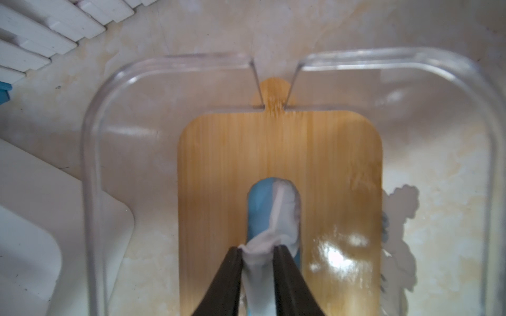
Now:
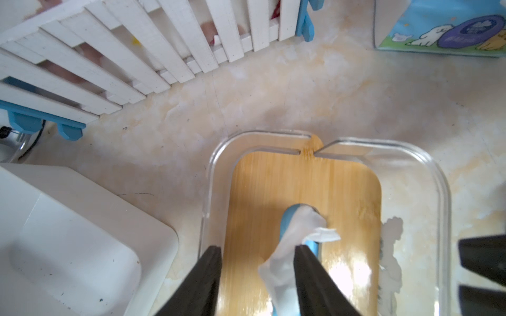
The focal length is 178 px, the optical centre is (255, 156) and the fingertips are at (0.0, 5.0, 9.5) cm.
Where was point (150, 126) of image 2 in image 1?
[87, 82]
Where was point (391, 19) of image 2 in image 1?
out of view
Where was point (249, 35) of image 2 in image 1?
out of view
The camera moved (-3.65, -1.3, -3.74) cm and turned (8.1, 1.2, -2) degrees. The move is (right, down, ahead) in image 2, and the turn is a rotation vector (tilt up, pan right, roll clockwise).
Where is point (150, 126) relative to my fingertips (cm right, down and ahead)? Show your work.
Same point in image 1: (87, 82)
Lens distortion: small
Without the rotation = (87, 82) rotated by (-8.1, -1.2, 2) degrees = (91, 103)
Parallax in x = 91 - 150 = -59 px
Pixels from centre = 91 - 255 = -164 px
Depth = (focal length × move right - pixels from centre × move ahead) / parallax = (178 × (-3.65) - (-164) × (-3.74)) / (-59) = (-649.7 - 613.36) / (-59) = -1263.06 / (-59) = 21.4 cm
Right of the camera ≈ -12.7 cm
Down from the camera ≈ -3.4 cm
From the fingertips = (right, down, depth) - fingertips = (-12.7, -3.4, 21.4) - (0.0, 5.0, 9.5) = (-12.7, -8.4, 11.9) cm
Between the fingers? no
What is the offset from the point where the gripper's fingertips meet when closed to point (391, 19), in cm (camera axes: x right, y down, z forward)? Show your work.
Same point in image 1: out of view, so can't triangulate
Depth ≈ 17.3 cm
Right of the camera ≈ 13.2 cm
Down from the camera ≈ -12.5 cm
From the fingertips = (right, down, depth) - fingertips = (13.2, -12.5, 17.3) - (0.0, 5.0, 9.5) = (13.2, -17.5, 7.8) cm
Between the fingers? no
